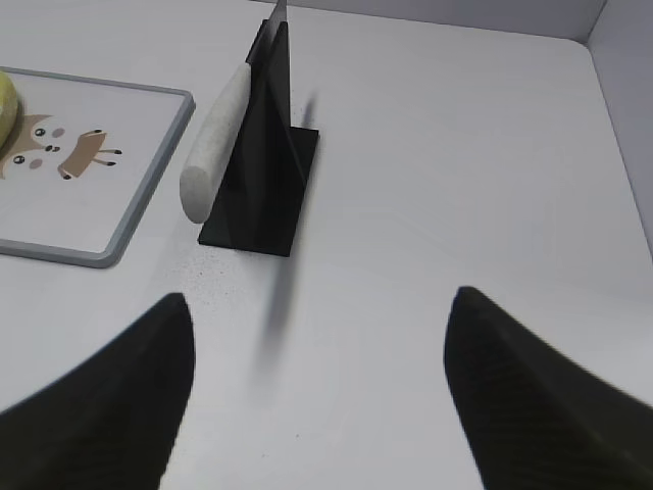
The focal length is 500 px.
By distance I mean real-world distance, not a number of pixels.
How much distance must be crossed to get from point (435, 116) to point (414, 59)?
9.9 centimetres

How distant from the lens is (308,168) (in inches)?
18.20

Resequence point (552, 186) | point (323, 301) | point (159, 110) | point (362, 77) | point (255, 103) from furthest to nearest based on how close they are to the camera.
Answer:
point (362, 77) > point (159, 110) > point (552, 186) > point (323, 301) > point (255, 103)

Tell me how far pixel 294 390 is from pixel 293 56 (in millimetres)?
384

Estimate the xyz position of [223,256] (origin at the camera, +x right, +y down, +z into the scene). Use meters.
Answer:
(-0.085, 0.025, 0.405)

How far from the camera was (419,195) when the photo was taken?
45.1cm

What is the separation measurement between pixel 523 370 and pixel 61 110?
526mm

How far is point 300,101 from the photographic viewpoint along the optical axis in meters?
0.527

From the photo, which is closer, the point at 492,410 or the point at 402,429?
the point at 492,410

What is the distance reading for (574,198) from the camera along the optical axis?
0.454 metres

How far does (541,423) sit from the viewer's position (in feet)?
0.246

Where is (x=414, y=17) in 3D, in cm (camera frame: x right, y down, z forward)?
(10.7, -26.0, 62.8)

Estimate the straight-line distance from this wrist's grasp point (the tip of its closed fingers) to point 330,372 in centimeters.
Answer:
24.0

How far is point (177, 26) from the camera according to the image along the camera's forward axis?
598 mm

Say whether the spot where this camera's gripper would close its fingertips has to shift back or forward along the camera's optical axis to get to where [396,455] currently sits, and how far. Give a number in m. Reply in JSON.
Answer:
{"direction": "forward", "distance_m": 0.196}

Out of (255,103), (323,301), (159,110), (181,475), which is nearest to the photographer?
(181,475)

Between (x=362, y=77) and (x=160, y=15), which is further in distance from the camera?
(x=160, y=15)

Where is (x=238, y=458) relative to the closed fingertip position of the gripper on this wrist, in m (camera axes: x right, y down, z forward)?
(-0.055, 0.119, 0.192)

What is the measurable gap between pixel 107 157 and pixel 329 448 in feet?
1.049

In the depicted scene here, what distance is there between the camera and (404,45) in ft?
1.946

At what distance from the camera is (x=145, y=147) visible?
47.1 cm

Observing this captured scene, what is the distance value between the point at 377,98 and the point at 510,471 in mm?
480

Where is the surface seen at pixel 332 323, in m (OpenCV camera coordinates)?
(0.003, 0.072, 0.371)

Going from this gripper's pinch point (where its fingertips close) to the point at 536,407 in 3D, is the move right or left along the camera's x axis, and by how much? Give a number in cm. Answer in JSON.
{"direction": "right", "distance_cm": 3.3}

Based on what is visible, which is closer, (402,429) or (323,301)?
(402,429)

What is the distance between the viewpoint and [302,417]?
32.9 centimetres

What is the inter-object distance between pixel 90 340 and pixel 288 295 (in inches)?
5.63
